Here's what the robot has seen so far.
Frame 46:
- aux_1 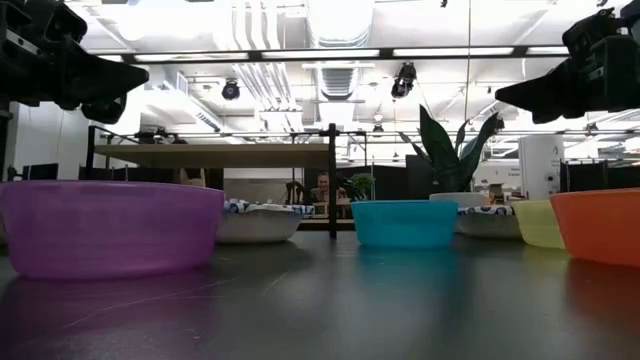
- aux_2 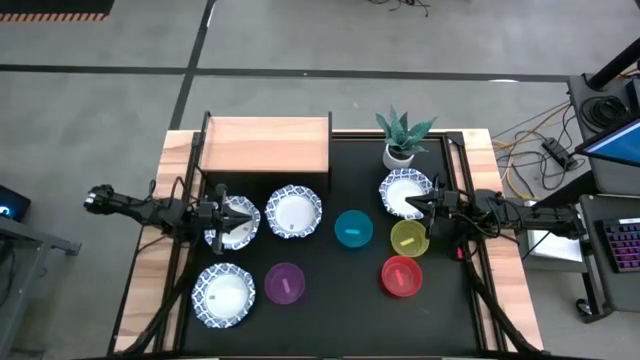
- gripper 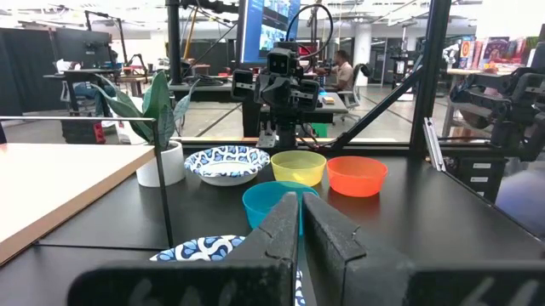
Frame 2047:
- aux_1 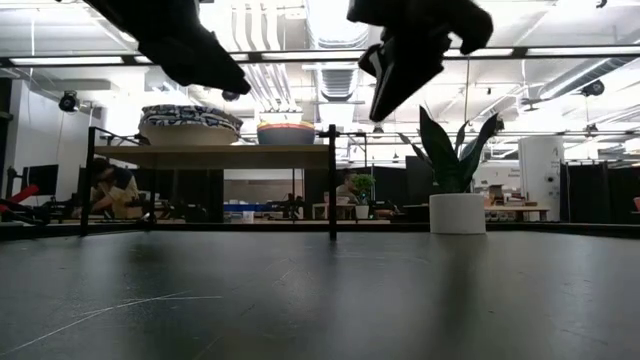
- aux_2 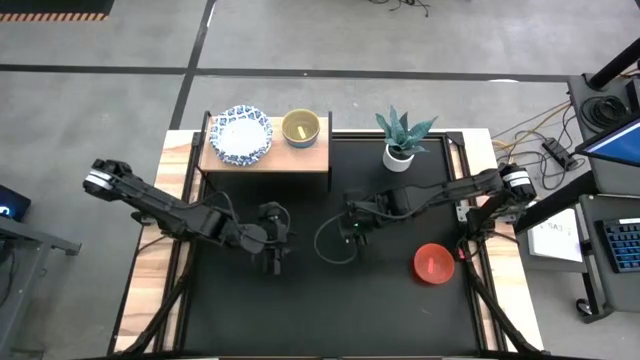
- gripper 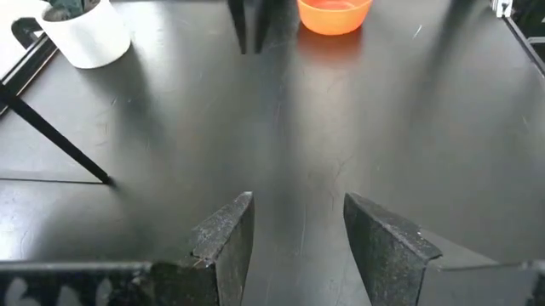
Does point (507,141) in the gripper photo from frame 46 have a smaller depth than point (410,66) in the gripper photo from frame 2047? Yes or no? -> No
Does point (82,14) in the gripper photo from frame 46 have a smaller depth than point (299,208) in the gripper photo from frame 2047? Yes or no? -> No
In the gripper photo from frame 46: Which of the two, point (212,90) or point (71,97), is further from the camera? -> point (71,97)
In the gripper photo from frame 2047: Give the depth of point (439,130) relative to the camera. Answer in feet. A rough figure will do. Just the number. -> 1
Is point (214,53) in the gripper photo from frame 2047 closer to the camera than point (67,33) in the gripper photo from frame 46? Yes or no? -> Yes
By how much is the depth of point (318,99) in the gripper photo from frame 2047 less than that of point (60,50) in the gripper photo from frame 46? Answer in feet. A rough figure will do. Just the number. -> 11
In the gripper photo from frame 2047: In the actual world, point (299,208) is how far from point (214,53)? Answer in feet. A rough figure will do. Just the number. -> 1
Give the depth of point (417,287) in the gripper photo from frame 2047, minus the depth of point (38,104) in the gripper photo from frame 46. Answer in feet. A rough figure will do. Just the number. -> -14
